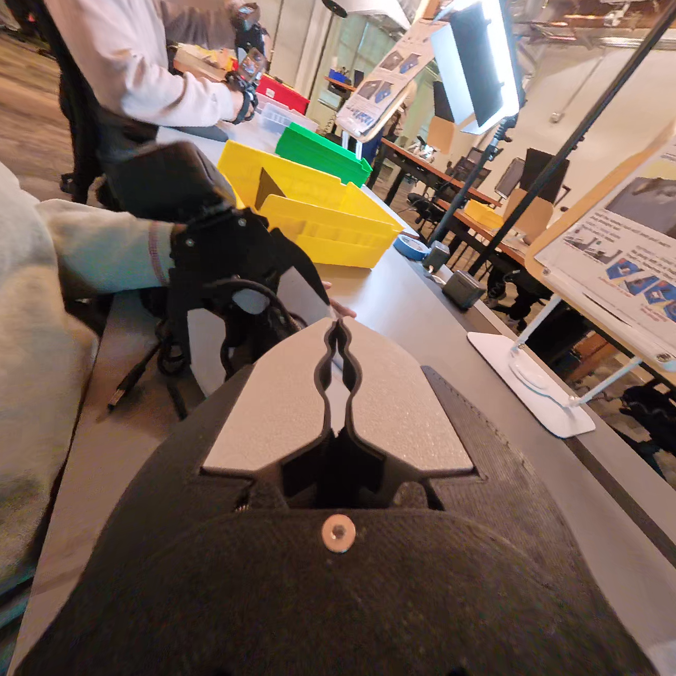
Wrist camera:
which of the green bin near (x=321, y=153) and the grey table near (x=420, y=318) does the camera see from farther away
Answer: green bin
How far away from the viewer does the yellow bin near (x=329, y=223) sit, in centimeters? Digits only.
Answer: 44.9
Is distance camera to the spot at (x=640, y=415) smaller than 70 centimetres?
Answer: no
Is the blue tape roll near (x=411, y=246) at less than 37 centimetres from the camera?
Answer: no
